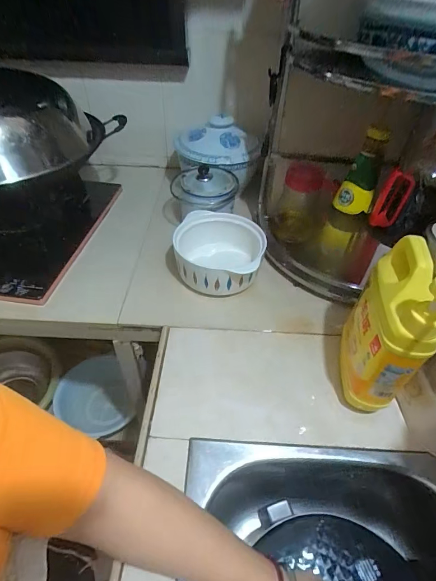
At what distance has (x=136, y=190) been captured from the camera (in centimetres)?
106.7

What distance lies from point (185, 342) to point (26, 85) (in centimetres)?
53.7

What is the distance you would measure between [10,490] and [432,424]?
471mm

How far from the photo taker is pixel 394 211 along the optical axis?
538mm

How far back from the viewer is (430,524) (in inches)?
16.99

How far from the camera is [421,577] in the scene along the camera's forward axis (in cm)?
41.3

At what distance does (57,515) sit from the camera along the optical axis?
0.797ft

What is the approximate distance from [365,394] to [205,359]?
0.240m

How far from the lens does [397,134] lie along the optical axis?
48.3cm

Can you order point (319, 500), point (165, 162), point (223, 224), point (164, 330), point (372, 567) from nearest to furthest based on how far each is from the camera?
point (372, 567) < point (319, 500) < point (164, 330) < point (223, 224) < point (165, 162)

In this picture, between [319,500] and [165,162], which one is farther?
[165,162]

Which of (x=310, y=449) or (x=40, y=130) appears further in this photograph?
(x=40, y=130)

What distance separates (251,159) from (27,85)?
44.7 cm

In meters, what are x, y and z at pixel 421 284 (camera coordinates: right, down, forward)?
(0.222, -0.007, 0.363)

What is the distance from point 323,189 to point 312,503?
55.3cm

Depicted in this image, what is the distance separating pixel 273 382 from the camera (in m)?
0.520

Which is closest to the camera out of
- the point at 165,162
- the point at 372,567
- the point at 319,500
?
the point at 372,567

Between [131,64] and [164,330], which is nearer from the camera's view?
[164,330]

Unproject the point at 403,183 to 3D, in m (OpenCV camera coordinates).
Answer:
(0.286, -0.165, 0.514)

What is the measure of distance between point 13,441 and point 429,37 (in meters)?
0.556

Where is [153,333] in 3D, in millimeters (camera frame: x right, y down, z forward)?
(-114, 76, 591)

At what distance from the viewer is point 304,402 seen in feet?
1.620

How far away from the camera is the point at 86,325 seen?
0.586 m
